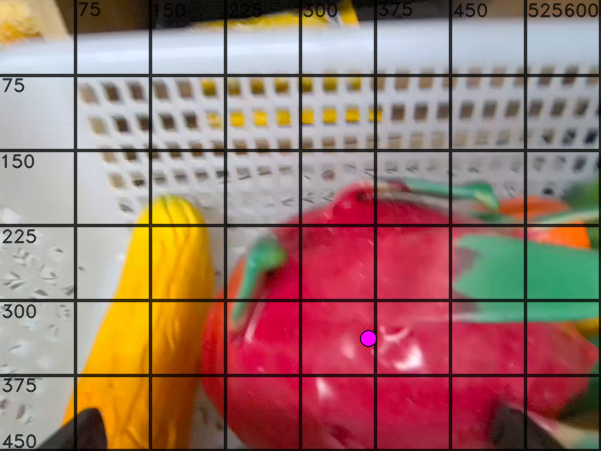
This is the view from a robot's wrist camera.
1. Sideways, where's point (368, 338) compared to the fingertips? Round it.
Right by 2 cm
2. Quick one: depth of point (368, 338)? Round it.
Roughly 10 cm
